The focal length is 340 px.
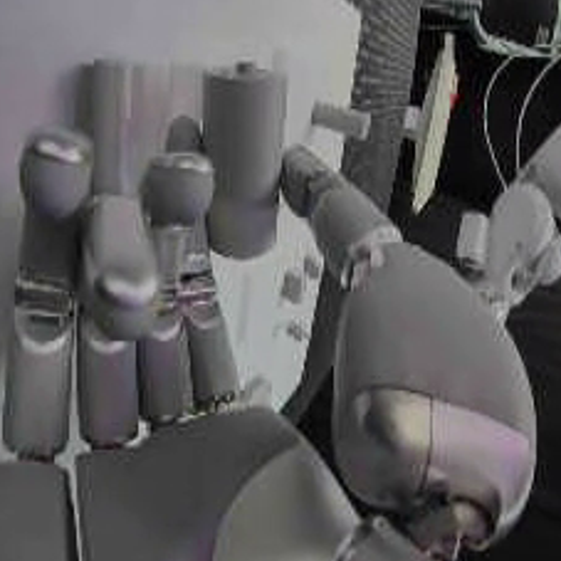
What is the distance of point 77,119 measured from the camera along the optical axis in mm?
96

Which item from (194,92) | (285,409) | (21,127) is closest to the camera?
(21,127)

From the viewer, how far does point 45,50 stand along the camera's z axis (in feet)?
0.253

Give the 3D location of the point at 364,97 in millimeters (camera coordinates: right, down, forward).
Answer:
(102, -168, 359)

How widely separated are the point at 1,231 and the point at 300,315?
30.7 cm

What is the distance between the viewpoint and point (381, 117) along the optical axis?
1.483ft

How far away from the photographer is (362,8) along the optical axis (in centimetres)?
28.8

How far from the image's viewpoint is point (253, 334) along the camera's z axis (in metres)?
0.275

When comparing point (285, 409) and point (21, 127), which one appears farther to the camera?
point (285, 409)

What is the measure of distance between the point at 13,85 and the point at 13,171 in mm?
23

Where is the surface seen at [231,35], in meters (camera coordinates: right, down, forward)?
(-0.023, -0.098, 0.146)

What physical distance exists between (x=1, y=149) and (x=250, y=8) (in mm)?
134

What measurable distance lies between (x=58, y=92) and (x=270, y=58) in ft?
0.421

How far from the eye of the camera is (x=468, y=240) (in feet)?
1.172

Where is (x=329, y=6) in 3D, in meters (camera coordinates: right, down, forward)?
(0.043, -0.169, 0.221)

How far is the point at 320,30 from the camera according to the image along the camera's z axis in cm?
21.9

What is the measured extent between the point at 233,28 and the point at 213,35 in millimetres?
15

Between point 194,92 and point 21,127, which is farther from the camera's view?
point 194,92

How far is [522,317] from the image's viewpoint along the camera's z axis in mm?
1460

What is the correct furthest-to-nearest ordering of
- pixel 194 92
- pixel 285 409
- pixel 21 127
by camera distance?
pixel 285 409, pixel 194 92, pixel 21 127

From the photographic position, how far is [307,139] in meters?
0.245

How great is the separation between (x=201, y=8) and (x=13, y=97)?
8.8 cm
